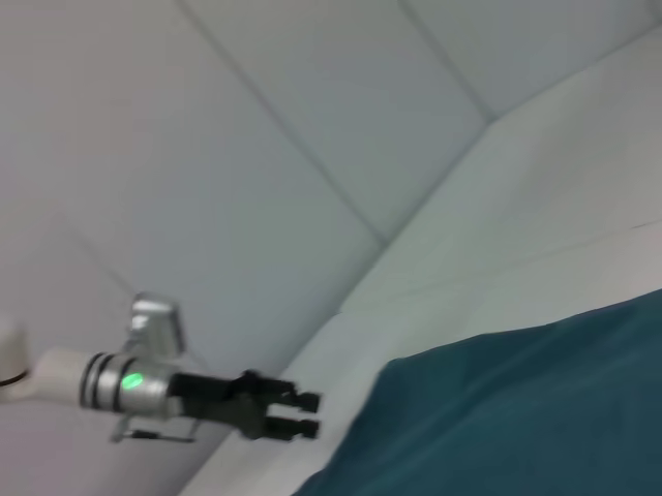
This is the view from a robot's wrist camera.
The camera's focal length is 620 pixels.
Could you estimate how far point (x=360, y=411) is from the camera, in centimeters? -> 67.1 centimeters
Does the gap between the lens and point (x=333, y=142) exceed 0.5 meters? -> Yes
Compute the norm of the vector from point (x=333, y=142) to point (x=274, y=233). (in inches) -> 8.8 inches
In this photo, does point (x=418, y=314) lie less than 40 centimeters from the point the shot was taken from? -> No
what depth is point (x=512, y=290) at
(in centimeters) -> 66.2 centimeters
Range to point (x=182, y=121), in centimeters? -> 107.4 centimeters
